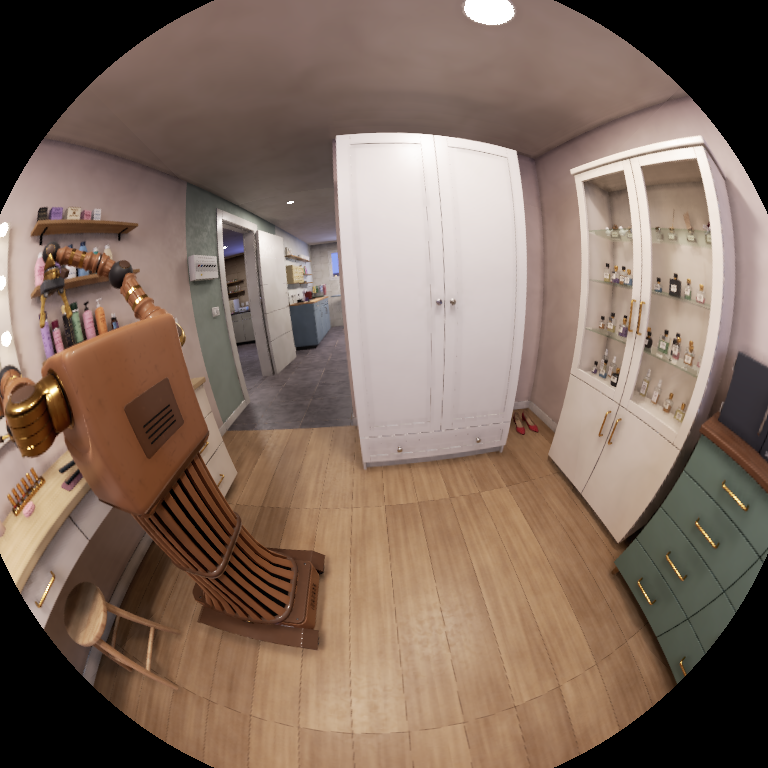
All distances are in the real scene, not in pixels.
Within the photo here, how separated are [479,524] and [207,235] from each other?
3.099 metres

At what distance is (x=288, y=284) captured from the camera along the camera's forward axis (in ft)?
14.010

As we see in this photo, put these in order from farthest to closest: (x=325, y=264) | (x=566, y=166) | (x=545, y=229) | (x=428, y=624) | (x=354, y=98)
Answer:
(x=325, y=264) → (x=545, y=229) → (x=566, y=166) → (x=354, y=98) → (x=428, y=624)

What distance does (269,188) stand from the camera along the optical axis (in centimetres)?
191.0

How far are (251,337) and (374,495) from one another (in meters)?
5.666

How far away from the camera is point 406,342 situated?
1.293 metres

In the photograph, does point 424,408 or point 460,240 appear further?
point 424,408

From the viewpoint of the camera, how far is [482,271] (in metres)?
1.162

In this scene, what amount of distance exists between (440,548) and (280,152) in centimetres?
283.0

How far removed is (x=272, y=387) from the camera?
303.9 centimetres

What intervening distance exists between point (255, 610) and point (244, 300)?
6.803m

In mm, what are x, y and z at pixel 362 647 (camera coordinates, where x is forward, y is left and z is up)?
(593, 83, -1017)

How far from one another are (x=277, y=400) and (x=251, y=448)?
900 mm

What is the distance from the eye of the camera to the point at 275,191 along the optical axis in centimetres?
203.0

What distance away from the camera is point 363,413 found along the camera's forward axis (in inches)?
56.36

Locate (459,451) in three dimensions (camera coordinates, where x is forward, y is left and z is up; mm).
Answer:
(1595, -503, -450)

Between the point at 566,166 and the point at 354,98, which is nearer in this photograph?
the point at 354,98

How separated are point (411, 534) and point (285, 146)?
269.3cm

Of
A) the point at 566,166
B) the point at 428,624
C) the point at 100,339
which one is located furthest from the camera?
the point at 566,166

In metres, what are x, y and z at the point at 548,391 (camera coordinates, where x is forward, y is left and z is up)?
(1.873, -1.424, -0.065)

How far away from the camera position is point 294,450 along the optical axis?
1840 millimetres

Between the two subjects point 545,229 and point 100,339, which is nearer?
point 100,339

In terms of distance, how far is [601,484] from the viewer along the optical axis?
0.932 meters
